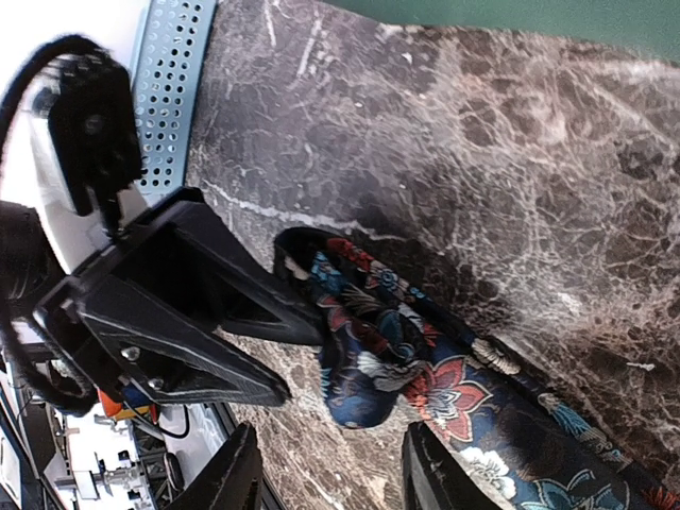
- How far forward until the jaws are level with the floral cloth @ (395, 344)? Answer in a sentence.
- The remaining forward travel before the fingers are even with the floral cloth is 1.3 inches.
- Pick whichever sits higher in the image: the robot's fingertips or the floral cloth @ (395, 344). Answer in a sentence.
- The floral cloth @ (395, 344) is higher in the image.
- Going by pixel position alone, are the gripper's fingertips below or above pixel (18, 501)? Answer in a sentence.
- The gripper's fingertips appear above pixel (18, 501) in the picture.
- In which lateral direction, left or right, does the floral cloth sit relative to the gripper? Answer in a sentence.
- Relative to the gripper, the floral cloth is on the right.
